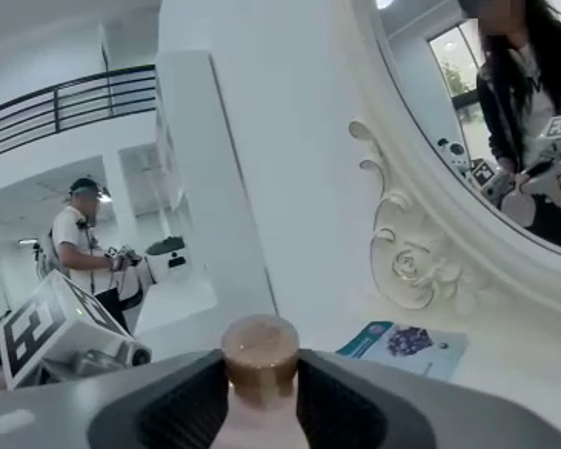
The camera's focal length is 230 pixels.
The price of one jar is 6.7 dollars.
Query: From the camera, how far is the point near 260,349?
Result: about 8.9cm
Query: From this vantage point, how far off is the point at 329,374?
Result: about 7.5cm
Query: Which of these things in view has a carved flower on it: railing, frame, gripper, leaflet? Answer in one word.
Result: Frame
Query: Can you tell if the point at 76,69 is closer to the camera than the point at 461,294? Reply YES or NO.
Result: NO
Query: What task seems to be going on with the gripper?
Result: The gripper seems to be holding or moving a small round object with a brownish top.
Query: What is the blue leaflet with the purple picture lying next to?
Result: It is lying on the pale surface next to the base of the ornate white mirror frame.
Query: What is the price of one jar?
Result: One jar costs 6.7 dollars.
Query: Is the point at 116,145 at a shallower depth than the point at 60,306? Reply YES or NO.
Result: NO
